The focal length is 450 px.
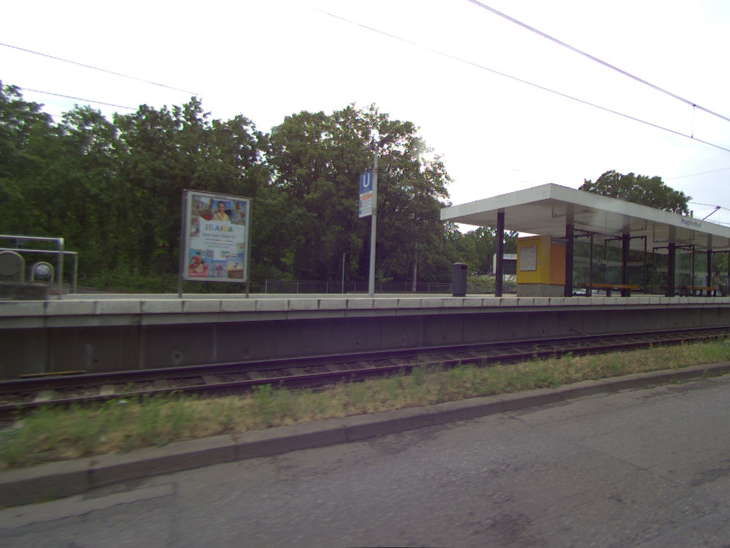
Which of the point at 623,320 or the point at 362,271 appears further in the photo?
the point at 362,271

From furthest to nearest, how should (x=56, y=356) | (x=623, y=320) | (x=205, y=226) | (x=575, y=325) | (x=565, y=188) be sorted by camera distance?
(x=623, y=320)
(x=575, y=325)
(x=565, y=188)
(x=205, y=226)
(x=56, y=356)

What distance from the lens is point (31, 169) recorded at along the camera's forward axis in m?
29.2

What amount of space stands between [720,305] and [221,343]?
773 inches

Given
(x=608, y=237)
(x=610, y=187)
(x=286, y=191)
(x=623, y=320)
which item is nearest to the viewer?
(x=623, y=320)

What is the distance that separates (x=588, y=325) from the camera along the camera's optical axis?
1376cm

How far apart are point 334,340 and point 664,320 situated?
13116 mm

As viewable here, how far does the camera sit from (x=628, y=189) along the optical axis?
166 ft

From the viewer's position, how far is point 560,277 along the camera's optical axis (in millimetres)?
15448

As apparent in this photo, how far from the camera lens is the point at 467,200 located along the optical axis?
15.0 m

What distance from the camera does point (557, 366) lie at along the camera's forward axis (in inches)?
256

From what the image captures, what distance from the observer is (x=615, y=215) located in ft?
47.8

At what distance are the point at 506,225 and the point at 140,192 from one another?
99.2ft

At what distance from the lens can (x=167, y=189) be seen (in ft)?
109

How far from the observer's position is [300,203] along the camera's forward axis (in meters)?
32.0

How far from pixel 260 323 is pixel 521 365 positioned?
4.98 metres

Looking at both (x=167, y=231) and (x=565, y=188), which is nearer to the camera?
(x=565, y=188)

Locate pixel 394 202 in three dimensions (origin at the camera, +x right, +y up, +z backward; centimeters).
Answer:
(203, 464, -3040)

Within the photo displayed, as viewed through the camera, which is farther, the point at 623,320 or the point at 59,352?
the point at 623,320

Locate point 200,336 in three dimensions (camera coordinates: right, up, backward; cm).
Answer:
(-298, -111, -843)

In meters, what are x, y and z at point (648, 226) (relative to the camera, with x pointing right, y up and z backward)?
(10.71, 1.74, -16.27)

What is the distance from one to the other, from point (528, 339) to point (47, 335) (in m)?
9.43

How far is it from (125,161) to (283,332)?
1264 inches
